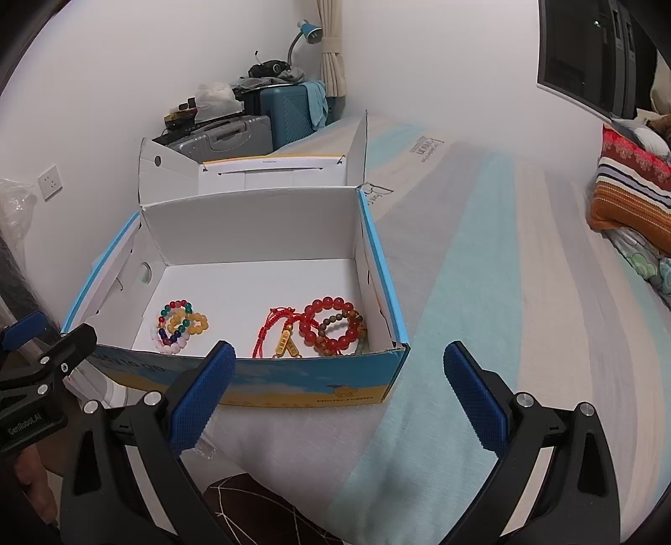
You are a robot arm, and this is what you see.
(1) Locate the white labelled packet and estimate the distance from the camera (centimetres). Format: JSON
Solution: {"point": null, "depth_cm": null}
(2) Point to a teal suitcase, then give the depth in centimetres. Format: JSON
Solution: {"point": [289, 113], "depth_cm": 94.8}
